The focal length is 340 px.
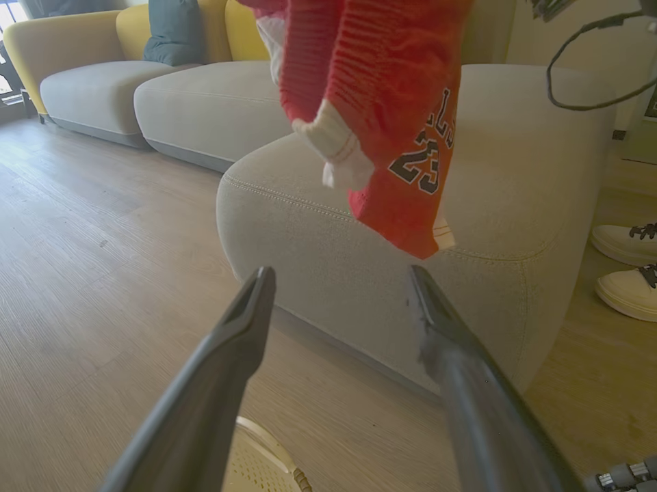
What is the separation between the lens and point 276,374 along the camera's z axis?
645 millimetres

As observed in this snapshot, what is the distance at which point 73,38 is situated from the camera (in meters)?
2.052

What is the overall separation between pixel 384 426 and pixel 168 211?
3.319 feet

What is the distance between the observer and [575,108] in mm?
629

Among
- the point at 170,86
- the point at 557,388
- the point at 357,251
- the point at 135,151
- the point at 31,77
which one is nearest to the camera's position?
the point at 357,251

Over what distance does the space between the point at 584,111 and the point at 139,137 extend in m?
1.734

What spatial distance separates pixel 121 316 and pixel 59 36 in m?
2.208

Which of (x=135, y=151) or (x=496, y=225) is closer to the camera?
(x=496, y=225)

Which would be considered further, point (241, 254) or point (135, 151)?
point (135, 151)

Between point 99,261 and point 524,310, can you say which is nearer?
point 524,310

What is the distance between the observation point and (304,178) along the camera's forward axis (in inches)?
19.75

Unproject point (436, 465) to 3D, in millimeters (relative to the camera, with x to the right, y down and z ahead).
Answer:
(161, 328, 493)

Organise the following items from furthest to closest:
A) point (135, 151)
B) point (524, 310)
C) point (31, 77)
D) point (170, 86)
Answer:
1. point (31, 77)
2. point (135, 151)
3. point (170, 86)
4. point (524, 310)

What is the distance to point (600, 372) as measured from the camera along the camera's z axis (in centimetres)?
58.1

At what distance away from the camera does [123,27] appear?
2093 millimetres

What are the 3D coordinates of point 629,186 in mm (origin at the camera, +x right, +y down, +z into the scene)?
(1049, -206, 1073)

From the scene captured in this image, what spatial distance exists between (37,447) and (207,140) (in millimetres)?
993

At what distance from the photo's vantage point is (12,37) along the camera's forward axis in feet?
6.270

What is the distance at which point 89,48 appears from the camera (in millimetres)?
2115

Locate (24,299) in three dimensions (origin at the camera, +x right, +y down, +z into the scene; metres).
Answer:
(-0.791, 0.140, 0.893)

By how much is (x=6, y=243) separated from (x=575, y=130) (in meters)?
1.619

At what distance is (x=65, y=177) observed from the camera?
154.0 cm

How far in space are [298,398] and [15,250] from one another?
109.5cm
